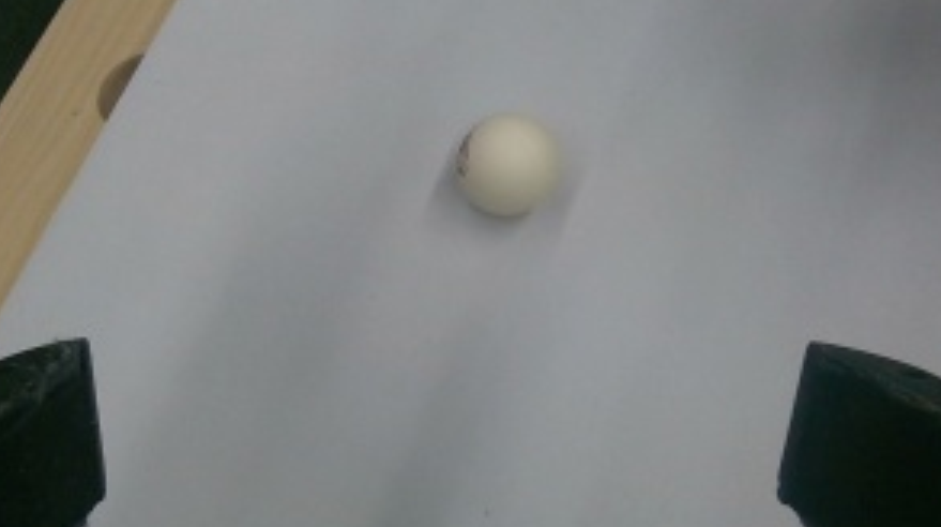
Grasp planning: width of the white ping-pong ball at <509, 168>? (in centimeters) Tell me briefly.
Something like 3.9 centimeters.

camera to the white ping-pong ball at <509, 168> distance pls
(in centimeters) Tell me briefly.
I'd say 26.5 centimeters.

